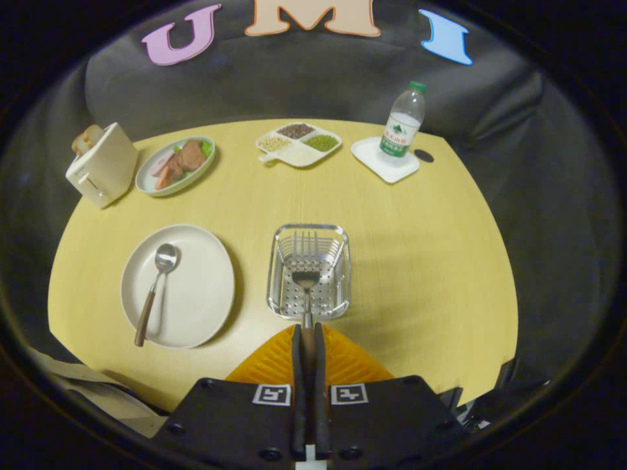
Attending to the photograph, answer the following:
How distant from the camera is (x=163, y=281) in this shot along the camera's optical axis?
0.881ft

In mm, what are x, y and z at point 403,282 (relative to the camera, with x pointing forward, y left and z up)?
(292, -134, -81)

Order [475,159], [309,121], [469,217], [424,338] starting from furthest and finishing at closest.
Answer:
[475,159]
[309,121]
[469,217]
[424,338]

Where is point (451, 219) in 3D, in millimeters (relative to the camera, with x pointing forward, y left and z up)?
(361, -274, 38)

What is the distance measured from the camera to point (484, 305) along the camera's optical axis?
270 mm

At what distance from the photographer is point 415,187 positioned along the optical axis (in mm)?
398

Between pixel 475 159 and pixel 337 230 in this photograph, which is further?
pixel 475 159

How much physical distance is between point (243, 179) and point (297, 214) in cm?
14.3

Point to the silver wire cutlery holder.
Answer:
(310, 264)

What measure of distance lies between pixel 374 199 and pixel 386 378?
1.138 ft

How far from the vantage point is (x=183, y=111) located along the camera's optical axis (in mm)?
495

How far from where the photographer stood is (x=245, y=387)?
0.194 feet

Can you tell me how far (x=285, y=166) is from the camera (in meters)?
0.41

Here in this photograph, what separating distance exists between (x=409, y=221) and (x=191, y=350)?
1.400 ft

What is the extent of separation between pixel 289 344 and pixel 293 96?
672 millimetres

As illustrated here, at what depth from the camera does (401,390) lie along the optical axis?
0.05 m

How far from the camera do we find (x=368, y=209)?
36.1cm

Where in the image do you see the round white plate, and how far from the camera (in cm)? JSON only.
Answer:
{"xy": [201, 287], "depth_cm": 27.0}

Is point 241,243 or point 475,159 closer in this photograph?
point 241,243
